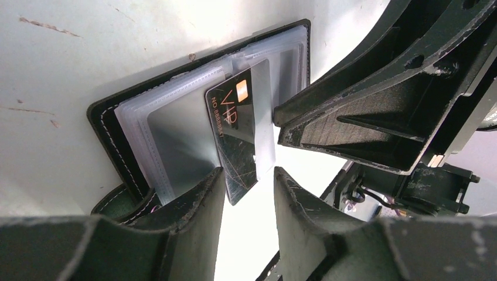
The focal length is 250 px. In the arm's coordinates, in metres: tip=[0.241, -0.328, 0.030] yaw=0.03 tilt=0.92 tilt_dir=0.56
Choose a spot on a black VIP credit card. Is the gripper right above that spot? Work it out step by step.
Black VIP credit card: pixel (228, 98)
Where the gripper would land: (232, 164)
Offset right in the picture ≈ -0.001 m
Offset up in the picture ≈ 0.043 m
Picture right, in the arm's axes = (cos(yaw), sin(yaw)) = (cos(0.03), sin(0.03)) = (1.000, 0.030)
Picture up, in the arm's axes = (-sin(yaw), cos(yaw)) = (-0.030, 1.000)
Move = offset right * picture right + offset up * picture up = -0.001 * (1.000, 0.030) + 0.043 * (-0.030, 1.000) = (-0.002, 0.043) m
Goal = tip + move = (0.241, -0.328) + (-0.002, 0.043) = (0.239, -0.285) m
Distance to move = sqrt((-0.002)^2 + 0.043^2) = 0.043 m
Lined up (within 0.02 m)? 0.043 >= 0.02, so no
